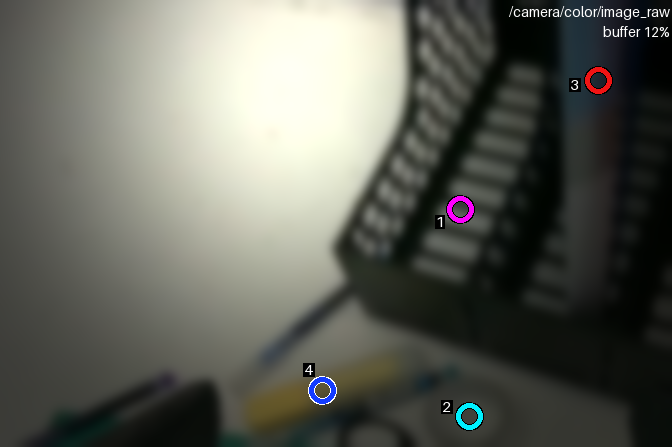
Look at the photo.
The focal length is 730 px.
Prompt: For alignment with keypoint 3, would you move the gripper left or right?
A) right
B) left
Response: A

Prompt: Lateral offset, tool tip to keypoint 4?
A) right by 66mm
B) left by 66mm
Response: B

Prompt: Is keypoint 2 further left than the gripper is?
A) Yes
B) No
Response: B

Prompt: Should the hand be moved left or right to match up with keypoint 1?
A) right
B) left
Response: A

